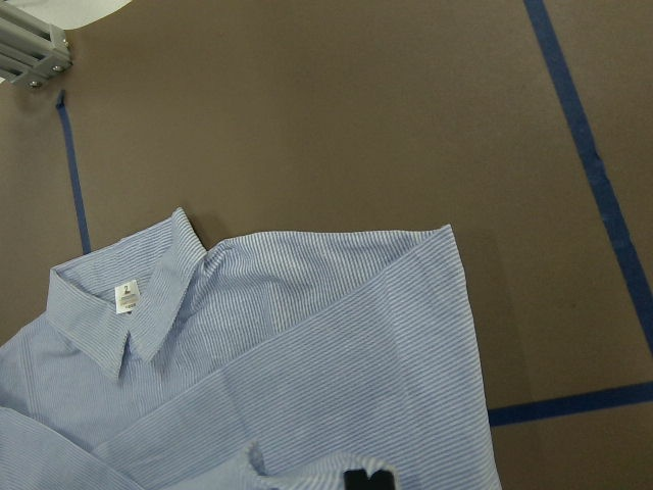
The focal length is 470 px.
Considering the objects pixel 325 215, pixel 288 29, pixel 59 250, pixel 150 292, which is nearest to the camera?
pixel 325 215

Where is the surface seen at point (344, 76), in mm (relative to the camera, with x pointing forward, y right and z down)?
(337, 12, -119)

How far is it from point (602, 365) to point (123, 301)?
0.356 metres

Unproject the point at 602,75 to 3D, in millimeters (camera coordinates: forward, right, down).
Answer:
(271, 158, -97)

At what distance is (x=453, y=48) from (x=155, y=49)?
25.8 centimetres

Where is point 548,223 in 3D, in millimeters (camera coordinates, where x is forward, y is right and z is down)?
(275, 129, -12)

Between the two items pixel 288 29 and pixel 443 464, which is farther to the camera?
pixel 288 29

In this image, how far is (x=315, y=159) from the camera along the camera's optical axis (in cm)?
34.1

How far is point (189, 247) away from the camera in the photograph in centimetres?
36.2

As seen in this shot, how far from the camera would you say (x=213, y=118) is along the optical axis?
380 mm

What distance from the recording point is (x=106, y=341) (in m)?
0.407

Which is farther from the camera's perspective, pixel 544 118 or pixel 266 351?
pixel 266 351

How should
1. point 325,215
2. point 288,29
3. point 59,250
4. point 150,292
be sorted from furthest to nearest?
point 59,250
point 150,292
point 288,29
point 325,215

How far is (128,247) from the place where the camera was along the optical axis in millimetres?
400

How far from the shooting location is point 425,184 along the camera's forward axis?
0.307 metres

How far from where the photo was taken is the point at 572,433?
262 millimetres

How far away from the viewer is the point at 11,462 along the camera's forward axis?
0.440 metres

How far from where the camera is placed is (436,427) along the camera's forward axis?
28.3 cm

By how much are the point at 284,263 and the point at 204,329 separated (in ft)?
0.277

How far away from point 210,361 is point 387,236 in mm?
167

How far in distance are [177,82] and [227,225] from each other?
135mm

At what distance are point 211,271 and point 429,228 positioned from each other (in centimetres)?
16.8

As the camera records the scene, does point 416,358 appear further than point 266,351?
No
